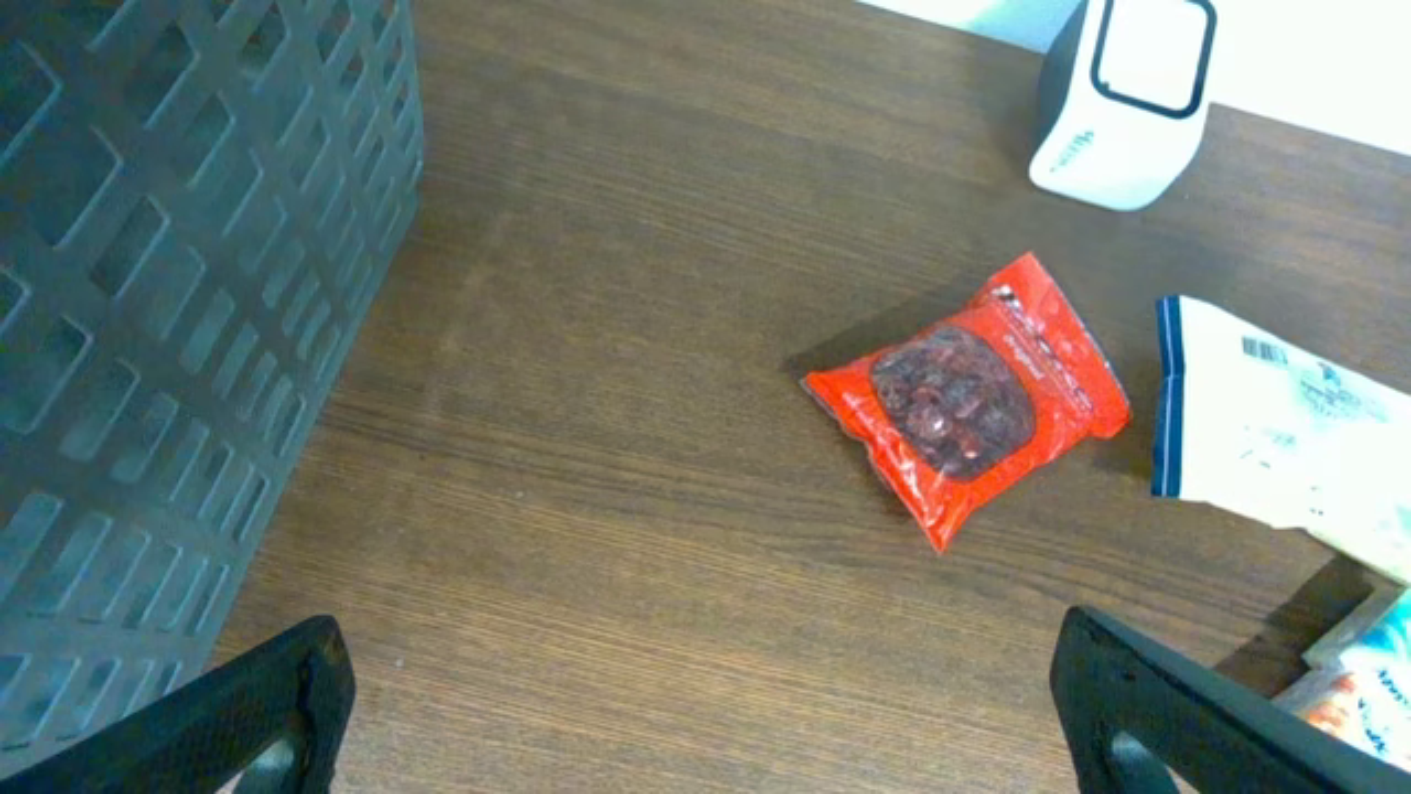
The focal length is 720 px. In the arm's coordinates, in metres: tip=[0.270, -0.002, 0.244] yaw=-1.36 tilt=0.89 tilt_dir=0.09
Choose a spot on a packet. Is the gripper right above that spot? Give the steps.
Packet: pixel (1282, 428)
Spot straight below the gripper: (620, 702)
Error right in the picture ≈ 0.352 m
Error up in the picture ≈ 0.139 m
Picture right, in the arm's axes = (cos(yaw), sin(yaw)) = (cos(-1.36), sin(-1.36)) = (0.209, -0.978)
Picture up, in the arm's axes = (-sin(yaw), cos(yaw)) = (0.978, 0.209)
Move = error right × picture right + error up × picture up = 0.352 × (0.209, -0.978) + 0.139 × (0.978, 0.209) = (0.210, -0.315) m
Target = tip + move = (0.270, -0.002) + (0.210, -0.315) = (0.480, -0.317) m
Length of the move = √(0.210² + (-0.315)²) = 0.379 m
Lined up (within 0.02 m)? 0.379 ≥ 0.02, so no
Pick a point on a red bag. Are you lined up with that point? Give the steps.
Red bag: pixel (966, 404)
Spot straight below the gripper: (620, 702)
Error right in the picture ≈ 0.174 m
Error up in the picture ≈ 0.147 m
Picture right, in the arm's axes = (cos(yaw), sin(yaw)) = (cos(-1.36), sin(-1.36)) = (0.209, -0.978)
Picture up, in the arm's axes = (-sin(yaw), cos(yaw)) = (0.978, 0.209)
Move = error right × picture right + error up × picture up = 0.174 × (0.209, -0.978) + 0.147 × (0.978, 0.209) = (0.180, -0.139) m
Target = tip + move = (0.270, -0.002) + (0.180, -0.139) = (0.450, -0.141) m
Length of the move = √(0.180² + (-0.139)²) = 0.227 m
Lined up (within 0.02 m)? 0.227 ≥ 0.02, so no
